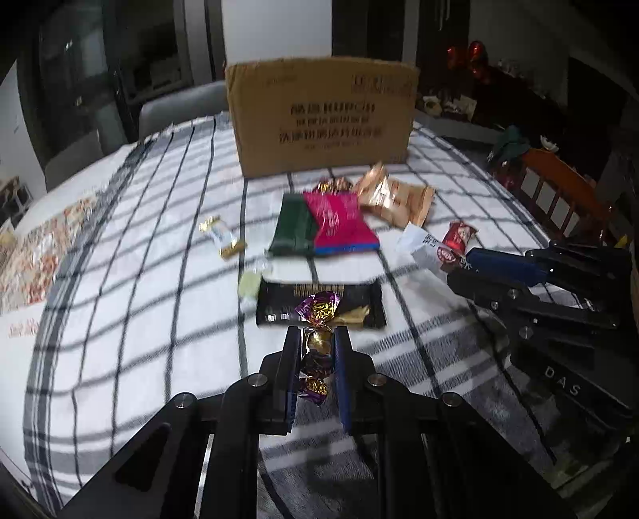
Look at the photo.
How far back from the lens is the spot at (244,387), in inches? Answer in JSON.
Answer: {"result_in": 2.7}
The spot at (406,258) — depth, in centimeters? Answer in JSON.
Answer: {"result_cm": 21.2}
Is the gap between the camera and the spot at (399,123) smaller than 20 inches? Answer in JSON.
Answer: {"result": true}
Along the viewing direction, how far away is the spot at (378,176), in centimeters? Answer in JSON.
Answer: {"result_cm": 23.9}
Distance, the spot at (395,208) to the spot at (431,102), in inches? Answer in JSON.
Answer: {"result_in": 92.5}
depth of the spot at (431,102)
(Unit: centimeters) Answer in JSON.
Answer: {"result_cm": 171.3}
